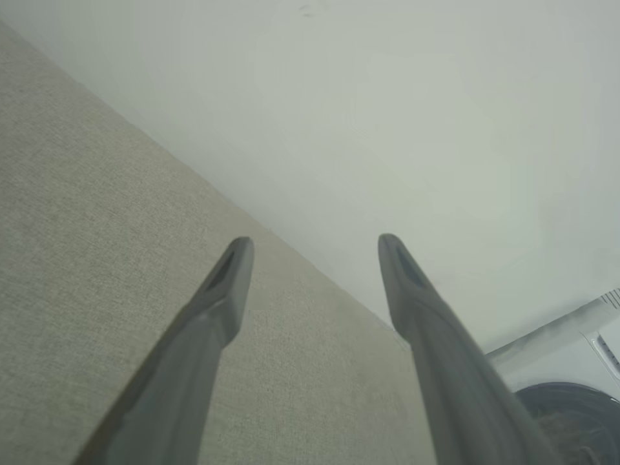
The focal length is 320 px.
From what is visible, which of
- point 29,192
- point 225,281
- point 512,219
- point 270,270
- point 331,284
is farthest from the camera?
point 512,219

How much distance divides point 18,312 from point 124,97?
1.540 ft

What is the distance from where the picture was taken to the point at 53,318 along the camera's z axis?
0.193 metres

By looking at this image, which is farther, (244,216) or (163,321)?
(244,216)

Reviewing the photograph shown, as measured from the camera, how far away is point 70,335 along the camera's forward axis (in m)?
0.194

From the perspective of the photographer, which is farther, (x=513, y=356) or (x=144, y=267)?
(x=513, y=356)

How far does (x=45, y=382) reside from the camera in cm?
17.3

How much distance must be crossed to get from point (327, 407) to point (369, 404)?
0.316ft

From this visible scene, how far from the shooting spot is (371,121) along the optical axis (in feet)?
1.985

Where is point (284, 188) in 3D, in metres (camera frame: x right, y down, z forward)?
(-0.054, -0.094, 0.666)

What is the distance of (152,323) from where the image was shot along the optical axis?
241 mm

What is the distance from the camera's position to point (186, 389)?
0.223ft

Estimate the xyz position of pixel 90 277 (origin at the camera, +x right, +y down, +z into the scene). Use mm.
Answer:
(-151, 31, 225)

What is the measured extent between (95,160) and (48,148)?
39 millimetres

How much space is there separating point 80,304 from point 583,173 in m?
1.002

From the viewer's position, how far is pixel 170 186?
0.364 metres

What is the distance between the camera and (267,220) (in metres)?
0.708
